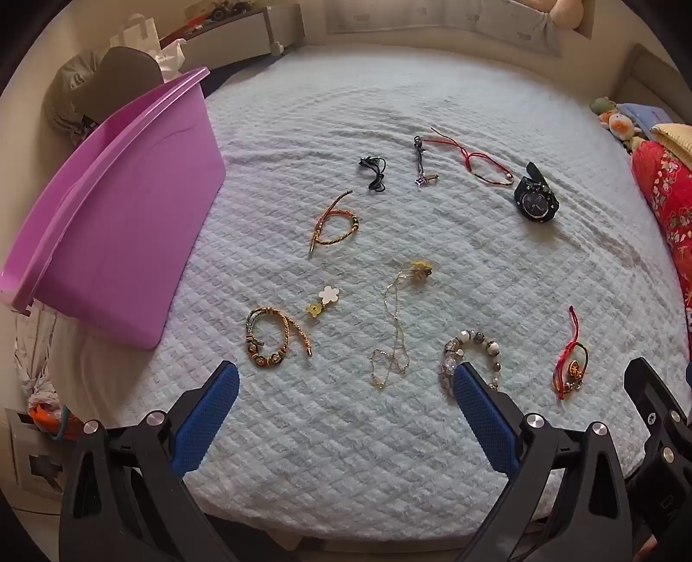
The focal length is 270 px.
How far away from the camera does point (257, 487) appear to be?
0.175m

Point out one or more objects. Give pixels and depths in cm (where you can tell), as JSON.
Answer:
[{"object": "black watch", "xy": [536, 200], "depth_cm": 27.4}, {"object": "fine gold chain", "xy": [395, 321]}, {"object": "quilted pale-blue bed", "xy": [389, 455], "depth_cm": 18.5}, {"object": "glossy purple bin", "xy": [117, 207]}]

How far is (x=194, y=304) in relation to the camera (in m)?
0.263

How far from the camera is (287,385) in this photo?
0.218m

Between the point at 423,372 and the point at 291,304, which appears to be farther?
the point at 291,304

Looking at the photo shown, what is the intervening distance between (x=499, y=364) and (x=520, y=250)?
5.67 inches

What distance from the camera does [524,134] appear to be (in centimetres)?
40.0

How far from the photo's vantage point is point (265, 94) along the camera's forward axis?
534 mm

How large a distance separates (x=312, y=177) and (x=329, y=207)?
0.075m

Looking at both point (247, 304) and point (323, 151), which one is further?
point (323, 151)

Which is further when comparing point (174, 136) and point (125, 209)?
point (174, 136)

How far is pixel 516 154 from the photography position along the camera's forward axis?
14.03 inches

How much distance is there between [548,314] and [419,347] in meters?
0.156

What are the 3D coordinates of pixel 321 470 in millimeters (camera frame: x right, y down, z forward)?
(-20, 149, 183)

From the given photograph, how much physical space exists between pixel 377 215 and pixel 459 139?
0.810ft

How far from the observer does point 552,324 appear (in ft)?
0.726

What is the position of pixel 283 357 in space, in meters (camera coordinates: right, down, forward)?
(-0.057, 0.062, 0.231)

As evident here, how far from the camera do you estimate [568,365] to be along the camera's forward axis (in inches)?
7.76
